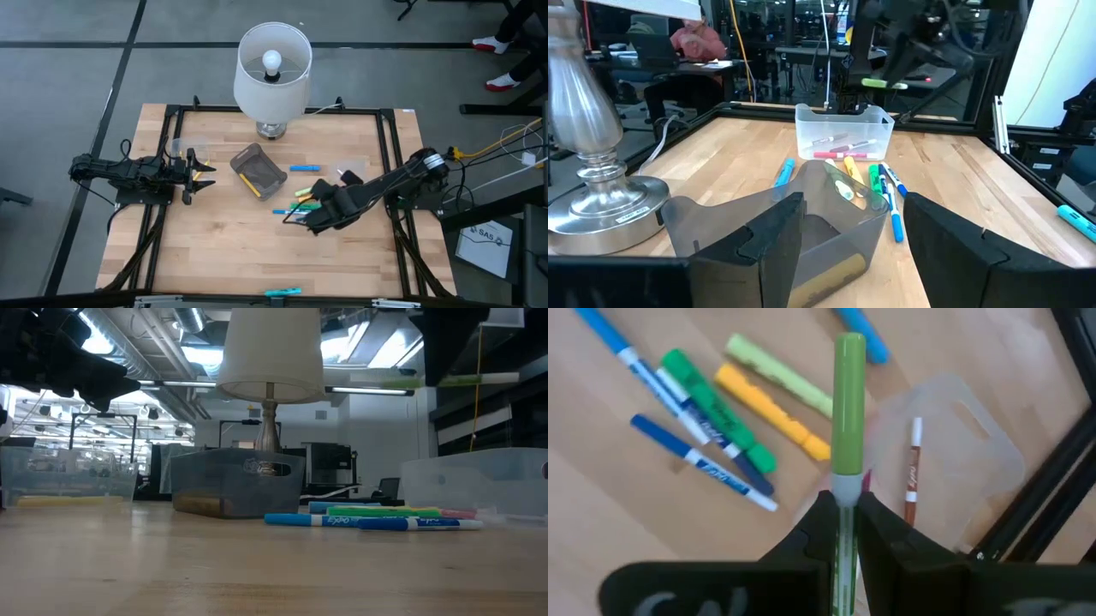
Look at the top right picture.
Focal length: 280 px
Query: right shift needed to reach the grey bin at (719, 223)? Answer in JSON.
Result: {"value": false}
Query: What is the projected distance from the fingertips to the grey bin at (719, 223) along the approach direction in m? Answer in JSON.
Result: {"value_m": 0.188}
